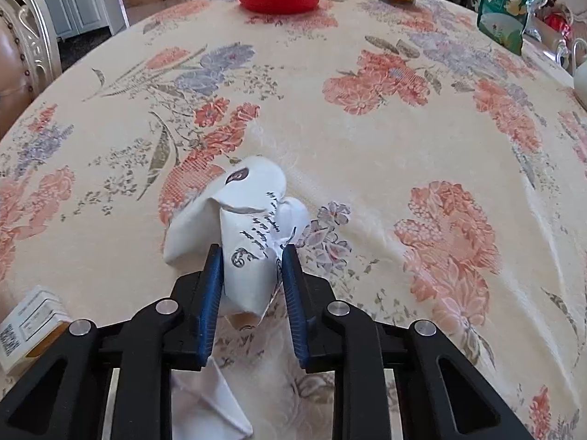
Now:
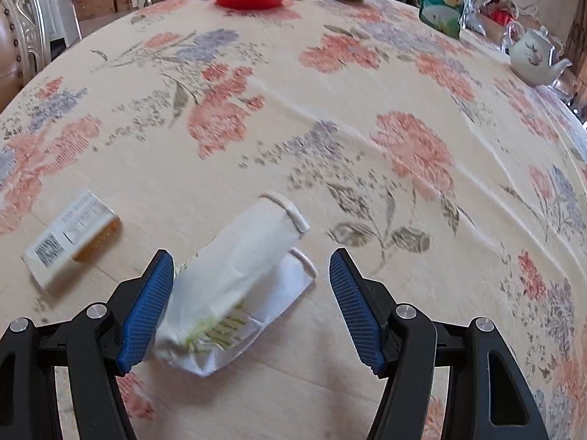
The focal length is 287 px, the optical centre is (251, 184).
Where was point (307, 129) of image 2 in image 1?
[308, 217]
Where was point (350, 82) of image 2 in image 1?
[386, 130]
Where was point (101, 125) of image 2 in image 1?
[74, 184]
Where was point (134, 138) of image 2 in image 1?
[101, 210]
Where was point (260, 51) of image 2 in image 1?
[275, 78]
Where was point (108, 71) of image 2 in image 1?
[99, 102]
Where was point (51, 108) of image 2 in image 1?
[37, 149]
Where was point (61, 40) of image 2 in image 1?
[106, 28]
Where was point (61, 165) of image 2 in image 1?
[32, 231]
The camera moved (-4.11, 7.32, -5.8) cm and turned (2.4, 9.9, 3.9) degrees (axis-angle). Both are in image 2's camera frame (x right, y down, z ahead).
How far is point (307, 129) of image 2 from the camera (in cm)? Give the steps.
In image 1: (308, 217)
Lens distortion: small
Without the rotation = (308, 217) rotated by (-2.4, -9.9, -3.9) degrees = (260, 226)
Disparity in y = 226 - 129 = 97 px
Pixels from centre = 226 - 184 = 42 px
Depth = (focal length * move down - pixels from centre * move ahead) / disparity = (287 * 7.32 - 42 * (-5.8)) / 97 = (2100.84 - (-243.6)) / 97 = 2344.44 / 97 = 24.2 cm
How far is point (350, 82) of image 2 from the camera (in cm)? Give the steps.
In image 1: (386, 130)
Lens distortion: too large to triangulate
Depth by eye ~ 29.6 cm
